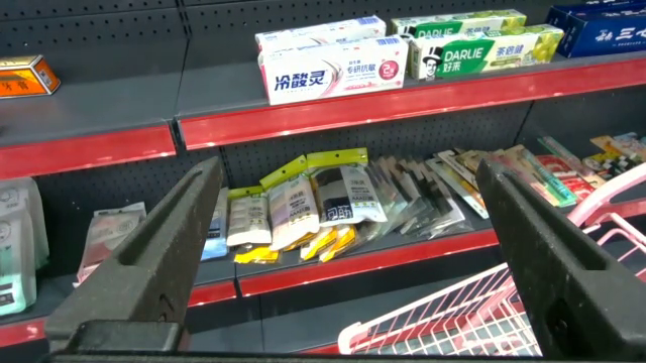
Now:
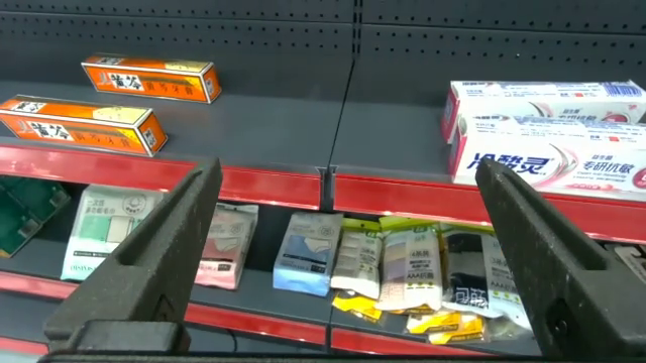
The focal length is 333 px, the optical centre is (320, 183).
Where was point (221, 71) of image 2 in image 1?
[57, 67]
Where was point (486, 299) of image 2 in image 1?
[350, 211]
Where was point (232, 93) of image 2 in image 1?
[74, 82]
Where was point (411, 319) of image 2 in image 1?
[302, 249]
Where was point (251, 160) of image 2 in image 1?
[102, 127]
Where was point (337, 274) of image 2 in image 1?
[231, 234]
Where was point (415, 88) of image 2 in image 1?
[241, 51]
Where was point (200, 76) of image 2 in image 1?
[30, 68]
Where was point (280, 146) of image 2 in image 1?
[127, 112]
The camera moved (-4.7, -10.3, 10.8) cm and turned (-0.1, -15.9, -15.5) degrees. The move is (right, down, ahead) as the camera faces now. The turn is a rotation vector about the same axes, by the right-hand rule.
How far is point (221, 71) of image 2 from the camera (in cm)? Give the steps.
Match in image 1: (57, 67)
Lens distortion: small
Corrected for the turn = (57, 67) rotated by (0.1, 15.9, 15.5) degrees = (214, 37)
Disparity in y = 37 − 71 = -34 px
Pixels from centre = 37 − 183 = -146 px
Depth = (focal length × move down − pixels from centre × move ahead) ÷ disparity = (333 × (-10.3) − (-146) × 10.8) ÷ (-34) = (-3429.9 − (-1576.8)) ÷ (-34) = -1853.1 ÷ (-34) = 54.5 cm
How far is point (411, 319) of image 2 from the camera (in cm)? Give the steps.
Match in image 1: (302, 249)
Lens distortion: small
Corrected for the turn = (302, 249) rotated by (0.1, 15.9, 15.5) degrees = (377, 255)
Disparity in y = 255 − 319 = -64 px
Pixels from centre = 255 − 183 = 72 px
Depth = (focal length × move down − pixels from centre × move ahead) ÷ disparity = (333 × (-10.3) − 72 × 10.8) ÷ (-64) = (-3429.9 − 777.6) ÷ (-64) = -4207.5 ÷ (-64) = 65.7 cm
